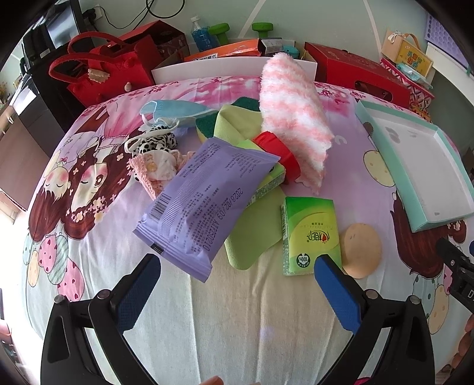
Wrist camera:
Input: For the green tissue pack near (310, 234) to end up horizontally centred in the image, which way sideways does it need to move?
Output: Left.
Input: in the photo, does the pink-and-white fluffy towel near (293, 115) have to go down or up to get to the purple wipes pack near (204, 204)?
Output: Down.
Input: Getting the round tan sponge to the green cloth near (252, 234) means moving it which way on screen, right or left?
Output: Left.
